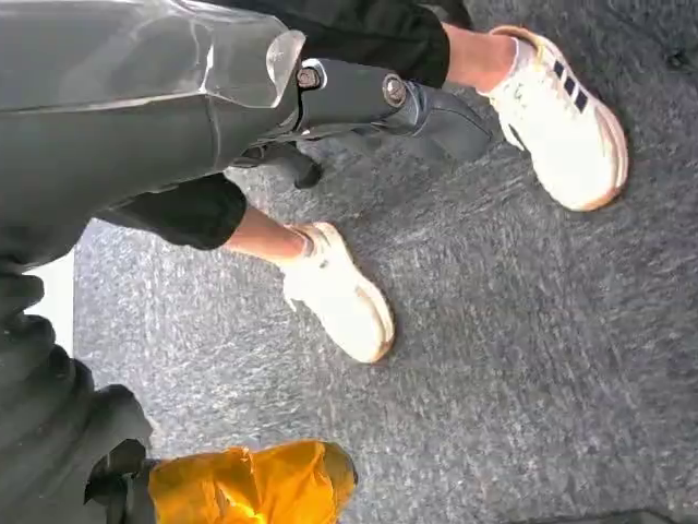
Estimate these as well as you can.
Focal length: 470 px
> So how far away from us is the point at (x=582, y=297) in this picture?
~53.1 centimetres
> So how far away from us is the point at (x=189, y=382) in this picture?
~94.5 centimetres
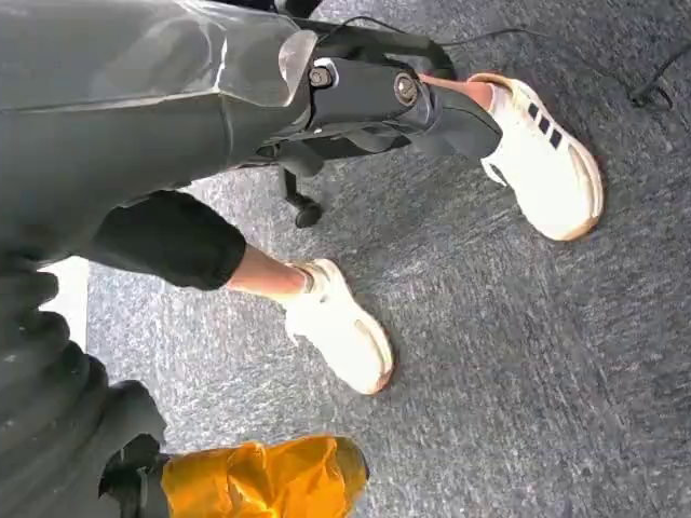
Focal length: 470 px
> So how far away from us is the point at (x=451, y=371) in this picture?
~62.9 centimetres
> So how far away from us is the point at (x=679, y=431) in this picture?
~45.0 centimetres
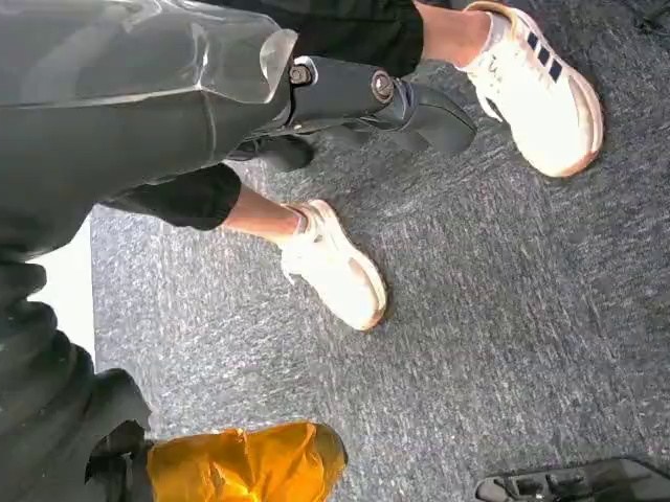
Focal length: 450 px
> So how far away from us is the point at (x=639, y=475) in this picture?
~44.8 centimetres
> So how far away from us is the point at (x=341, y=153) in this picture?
~78.5 centimetres
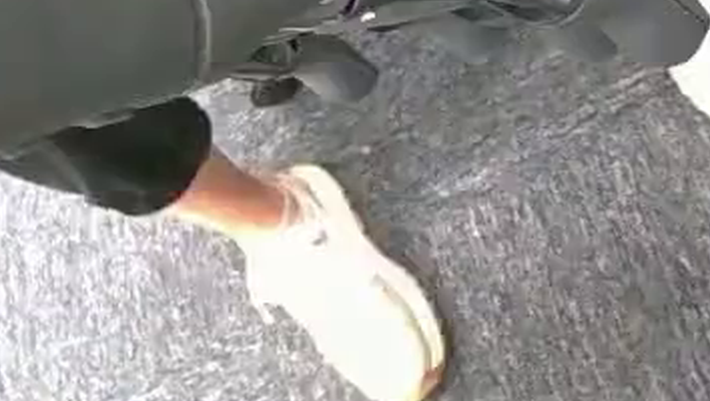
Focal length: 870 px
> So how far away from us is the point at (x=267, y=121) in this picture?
~88.2 centimetres
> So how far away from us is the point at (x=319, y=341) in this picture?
~75.2 centimetres
